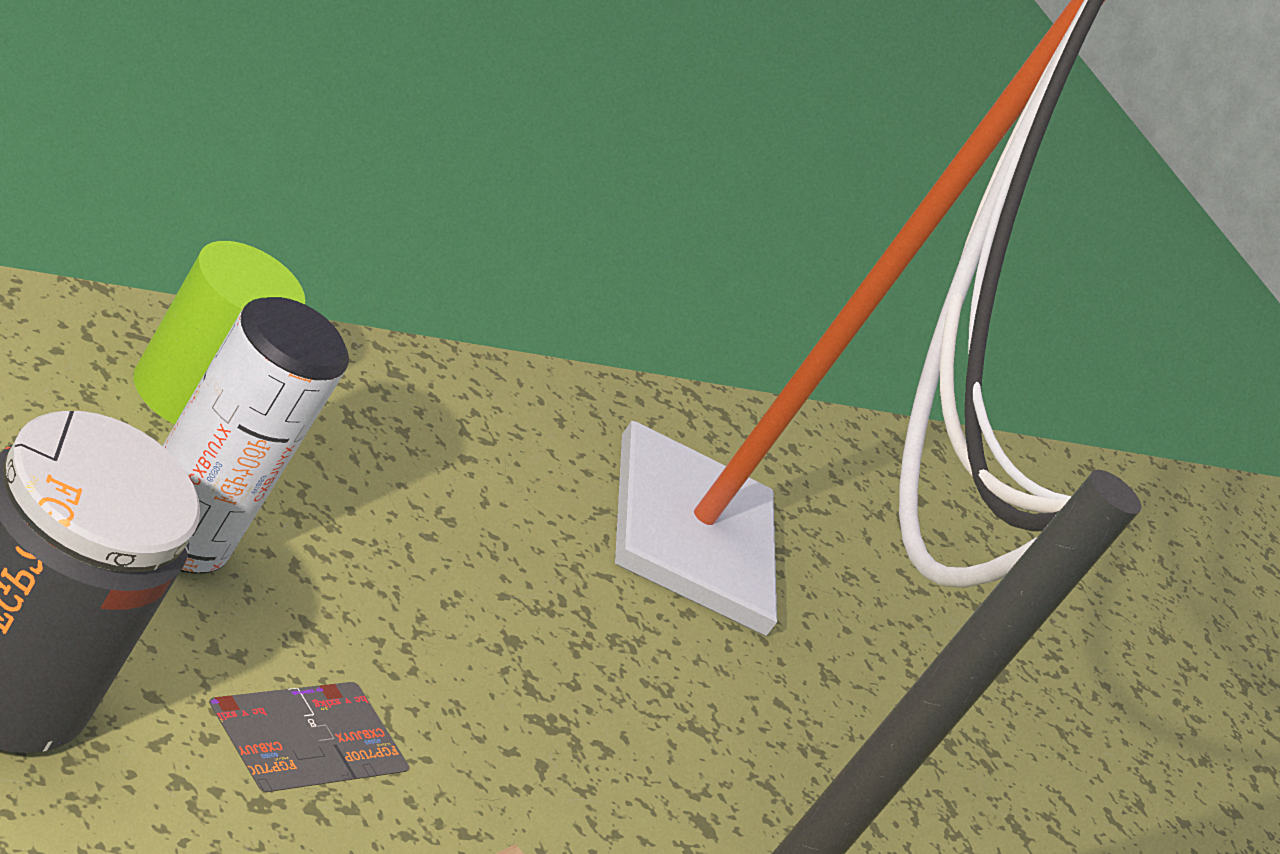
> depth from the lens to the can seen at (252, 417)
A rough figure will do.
1.2 meters
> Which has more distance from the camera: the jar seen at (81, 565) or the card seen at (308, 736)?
The card
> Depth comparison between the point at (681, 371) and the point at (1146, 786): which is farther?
The point at (681, 371)
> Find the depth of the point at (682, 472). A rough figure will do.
1.5 meters
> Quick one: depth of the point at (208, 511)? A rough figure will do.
1.2 meters
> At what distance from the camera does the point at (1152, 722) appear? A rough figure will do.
1.6 meters
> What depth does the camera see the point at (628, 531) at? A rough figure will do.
1.4 meters
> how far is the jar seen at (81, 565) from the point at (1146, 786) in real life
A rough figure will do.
0.7 meters
